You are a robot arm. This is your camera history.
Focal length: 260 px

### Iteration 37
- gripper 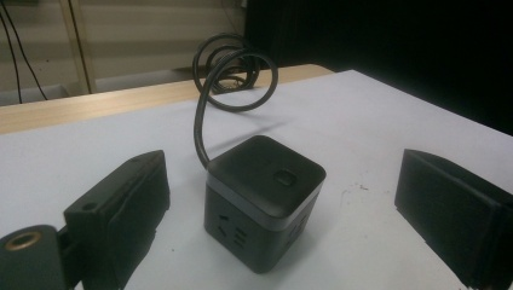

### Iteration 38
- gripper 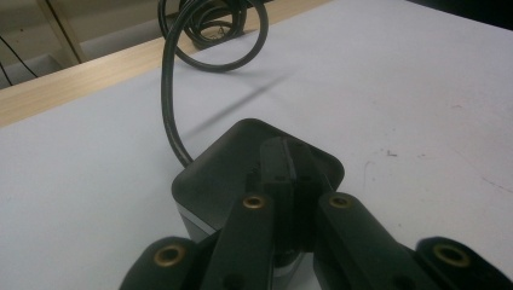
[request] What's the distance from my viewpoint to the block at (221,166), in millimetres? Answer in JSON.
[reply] {"result_mm": 117}
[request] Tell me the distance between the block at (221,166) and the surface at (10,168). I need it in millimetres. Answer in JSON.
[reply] {"result_mm": 170}
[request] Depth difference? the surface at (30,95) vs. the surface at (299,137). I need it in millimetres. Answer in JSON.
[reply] {"result_mm": 62}
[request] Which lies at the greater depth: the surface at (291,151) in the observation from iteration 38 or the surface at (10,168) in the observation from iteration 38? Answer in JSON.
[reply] {"result": "surface at (10,168) in the observation from iteration 38"}
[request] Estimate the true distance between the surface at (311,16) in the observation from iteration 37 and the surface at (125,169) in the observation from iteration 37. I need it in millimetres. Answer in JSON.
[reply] {"result_mm": 1143}
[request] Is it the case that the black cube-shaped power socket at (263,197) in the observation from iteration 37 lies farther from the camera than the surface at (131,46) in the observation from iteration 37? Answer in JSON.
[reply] {"result": false}
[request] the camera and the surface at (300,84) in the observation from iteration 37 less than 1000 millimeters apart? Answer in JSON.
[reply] {"result": true}
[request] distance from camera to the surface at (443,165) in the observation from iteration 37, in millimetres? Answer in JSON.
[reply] {"result_mm": 79}
